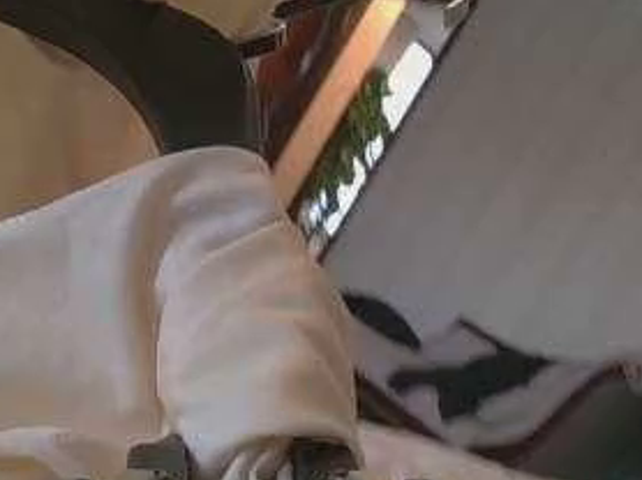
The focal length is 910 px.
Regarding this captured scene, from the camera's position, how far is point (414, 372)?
3.504 metres

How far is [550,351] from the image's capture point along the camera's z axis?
3.991 meters

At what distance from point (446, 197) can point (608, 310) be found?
1.015 metres

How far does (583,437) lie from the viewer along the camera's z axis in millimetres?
3169

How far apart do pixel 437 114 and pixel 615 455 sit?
2089mm

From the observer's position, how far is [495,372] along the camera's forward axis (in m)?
3.482

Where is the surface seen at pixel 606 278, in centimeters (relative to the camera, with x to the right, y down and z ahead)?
(117.2, 16.0, 396.2)

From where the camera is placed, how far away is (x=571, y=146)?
168.17 inches

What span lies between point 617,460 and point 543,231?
3.879ft

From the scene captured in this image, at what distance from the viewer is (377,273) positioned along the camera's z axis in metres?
4.695

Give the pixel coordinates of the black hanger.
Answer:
(135, 42)

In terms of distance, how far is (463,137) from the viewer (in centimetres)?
465.2

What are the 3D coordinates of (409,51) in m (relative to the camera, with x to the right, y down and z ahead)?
(0.488, -1.064, 5.254)

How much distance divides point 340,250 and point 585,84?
1.428 m

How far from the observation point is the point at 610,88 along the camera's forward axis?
4249 mm
